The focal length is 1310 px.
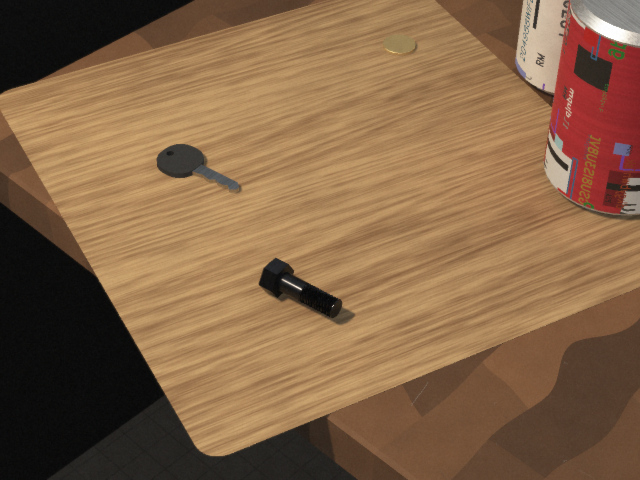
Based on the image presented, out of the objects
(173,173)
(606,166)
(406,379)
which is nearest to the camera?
(406,379)

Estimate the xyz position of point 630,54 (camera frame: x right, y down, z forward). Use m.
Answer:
(0.143, -0.085, 0.603)

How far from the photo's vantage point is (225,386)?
58.5 centimetres

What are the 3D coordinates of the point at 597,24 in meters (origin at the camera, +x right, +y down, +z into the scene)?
(0.129, -0.100, 0.608)

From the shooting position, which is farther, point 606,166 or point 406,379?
point 606,166

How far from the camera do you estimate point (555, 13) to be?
708 millimetres

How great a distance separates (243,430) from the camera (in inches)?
22.32

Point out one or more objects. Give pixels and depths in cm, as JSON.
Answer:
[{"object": "bolt", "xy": [297, 288], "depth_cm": 61.5}, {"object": "key", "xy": [191, 165], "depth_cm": 69.5}]

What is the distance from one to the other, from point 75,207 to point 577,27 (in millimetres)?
267

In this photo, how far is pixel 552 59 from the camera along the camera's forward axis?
2.385ft

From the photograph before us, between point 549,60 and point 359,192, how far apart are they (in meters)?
0.138

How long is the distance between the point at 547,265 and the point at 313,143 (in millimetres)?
150

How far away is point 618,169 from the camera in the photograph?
25.49 inches

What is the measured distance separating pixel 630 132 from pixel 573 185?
48 millimetres

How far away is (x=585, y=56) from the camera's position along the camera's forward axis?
0.620m

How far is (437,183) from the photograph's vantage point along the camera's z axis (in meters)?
0.690

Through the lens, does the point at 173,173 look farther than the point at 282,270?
Yes

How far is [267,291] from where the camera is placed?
0.625m
